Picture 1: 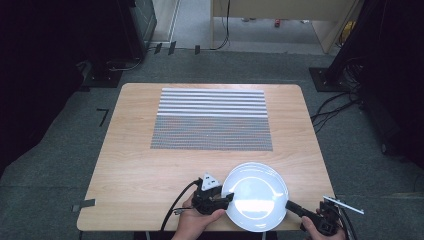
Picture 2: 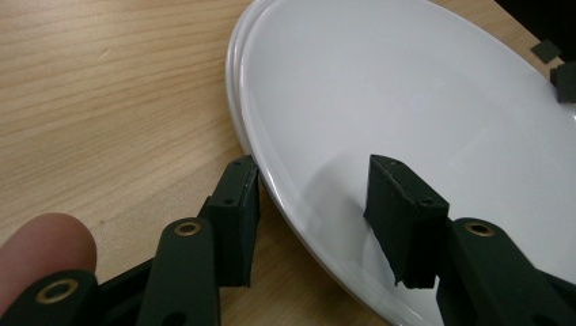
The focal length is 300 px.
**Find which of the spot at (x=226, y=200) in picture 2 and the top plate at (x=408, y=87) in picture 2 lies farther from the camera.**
the top plate at (x=408, y=87) in picture 2

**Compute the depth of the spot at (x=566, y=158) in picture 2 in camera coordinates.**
roughly 6.6 inches

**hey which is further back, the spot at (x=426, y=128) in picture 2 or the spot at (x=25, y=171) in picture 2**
the spot at (x=426, y=128) in picture 2

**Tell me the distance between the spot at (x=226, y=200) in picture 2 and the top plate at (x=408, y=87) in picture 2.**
roughly 5.7 inches

